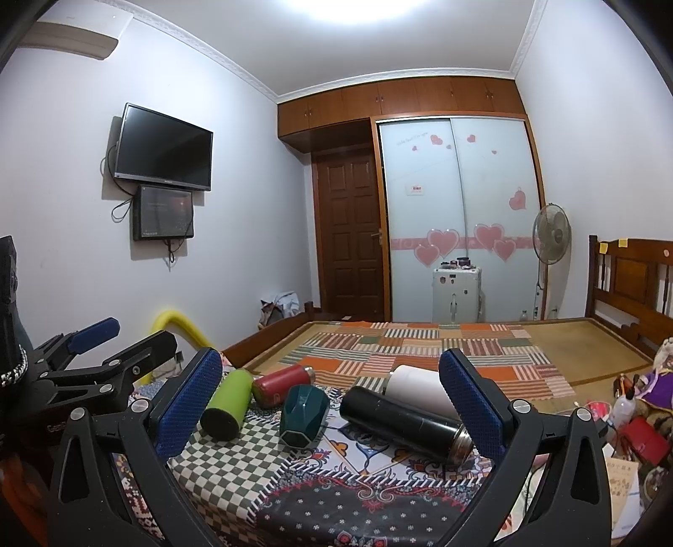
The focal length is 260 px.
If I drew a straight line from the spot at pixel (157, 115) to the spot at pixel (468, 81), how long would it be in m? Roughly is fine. about 2.6 metres
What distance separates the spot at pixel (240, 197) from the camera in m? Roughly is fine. about 1.9 metres
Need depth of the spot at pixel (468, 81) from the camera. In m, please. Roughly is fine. about 1.7 metres
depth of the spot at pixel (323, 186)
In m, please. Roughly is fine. about 3.0 metres
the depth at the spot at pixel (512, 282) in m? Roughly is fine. about 1.9 metres
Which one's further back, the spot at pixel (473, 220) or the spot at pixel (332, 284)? the spot at pixel (332, 284)
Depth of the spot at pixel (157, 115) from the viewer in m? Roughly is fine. about 1.0 metres
